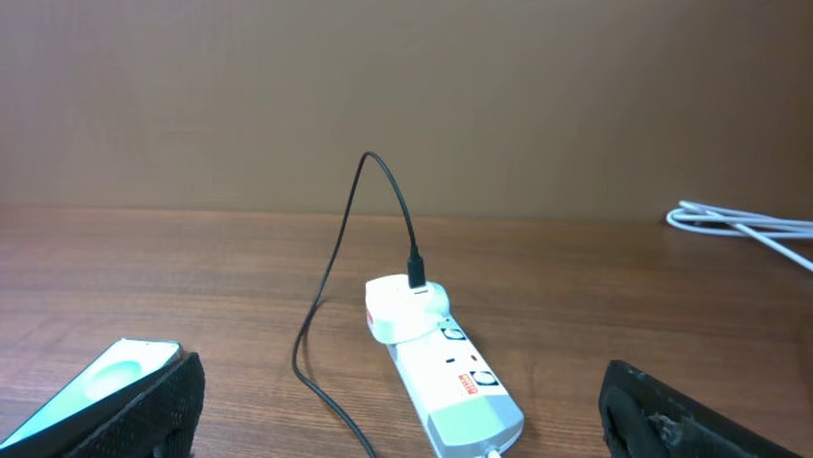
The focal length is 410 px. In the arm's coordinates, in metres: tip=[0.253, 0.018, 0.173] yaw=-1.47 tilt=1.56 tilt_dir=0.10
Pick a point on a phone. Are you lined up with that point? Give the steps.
Phone: pixel (134, 358)
Going straight down, the gripper lands: below the image
Gap right in the image: about -0.238 m
Gap up in the image: about 0.202 m
Image right, in the arm's axes = (cos(yaw), sin(yaw)) = (cos(-1.47), sin(-1.47)) = (0.101, -0.995)
Image up, in the arm's axes = (-sin(yaw), cos(yaw)) = (0.995, 0.101)
Move = gap right * image right + gap up * image up = -0.238 * (0.101, -0.995) + 0.202 * (0.995, 0.101) = (0.177, 0.257) m
Target = tip + move = (0.253, 0.018) + (0.177, 0.257) = (0.430, 0.275) m
Length of the move = sqrt(0.177^2 + 0.257^2) = 0.312 m
Lined up (within 0.02 m)? 0.312 >= 0.02, so no
